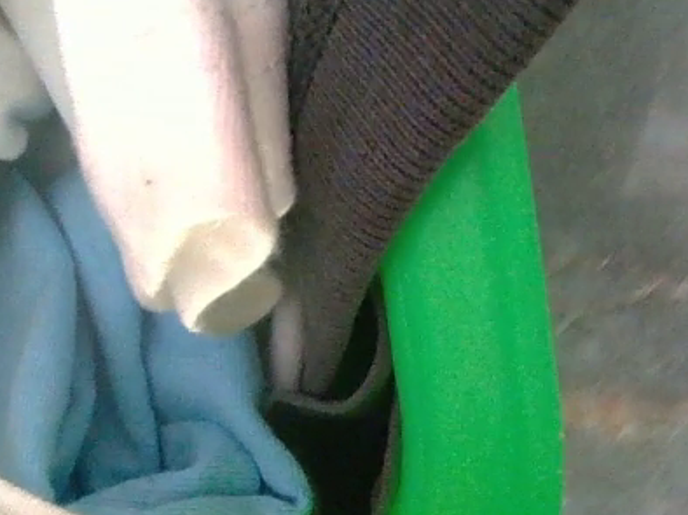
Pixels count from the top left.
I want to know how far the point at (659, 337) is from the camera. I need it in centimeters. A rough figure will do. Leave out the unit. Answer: 15
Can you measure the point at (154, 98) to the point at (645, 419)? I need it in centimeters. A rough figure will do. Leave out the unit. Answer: 13
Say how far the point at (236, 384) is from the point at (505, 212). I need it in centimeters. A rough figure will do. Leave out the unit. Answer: 4
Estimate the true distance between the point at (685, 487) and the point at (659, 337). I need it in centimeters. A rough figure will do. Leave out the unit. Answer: 3
